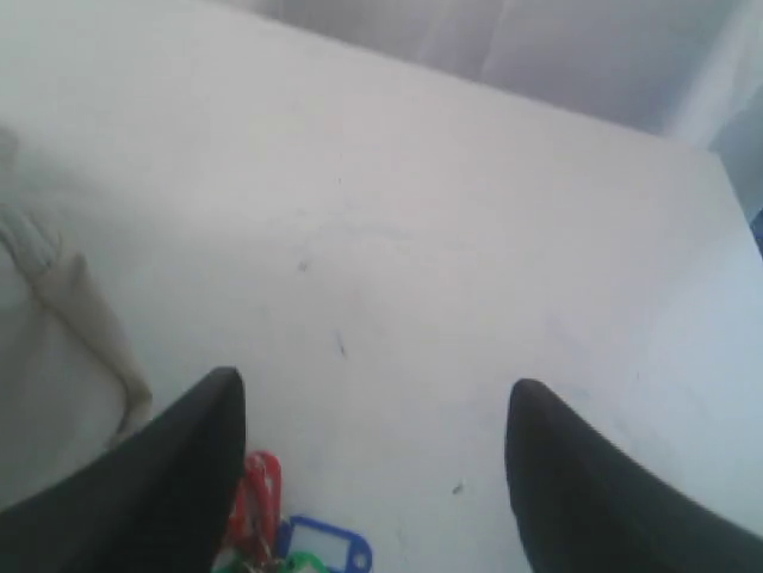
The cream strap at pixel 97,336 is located 20.6 cm from the end effector's fingertips.
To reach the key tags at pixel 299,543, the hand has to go left.
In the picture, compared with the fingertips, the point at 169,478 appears lower.
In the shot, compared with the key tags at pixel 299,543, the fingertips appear higher.
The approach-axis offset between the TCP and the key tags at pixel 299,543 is 12.1 cm.
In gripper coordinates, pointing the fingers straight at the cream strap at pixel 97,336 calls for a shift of 13.0 cm left and 5.8 cm down.
